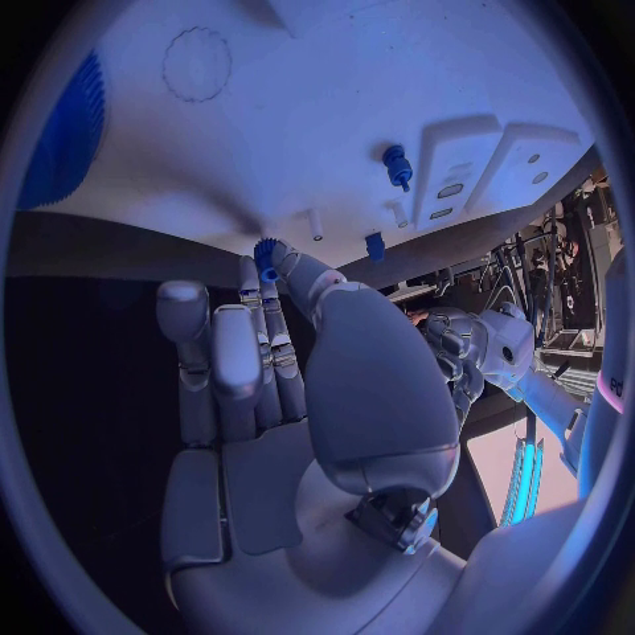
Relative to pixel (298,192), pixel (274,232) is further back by 1.4 inches.
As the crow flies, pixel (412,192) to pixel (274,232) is 4.7 inches.
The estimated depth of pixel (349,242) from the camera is 7.9 inches.
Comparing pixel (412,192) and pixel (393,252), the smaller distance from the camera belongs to pixel (412,192).
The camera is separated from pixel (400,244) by 9.4 inches.
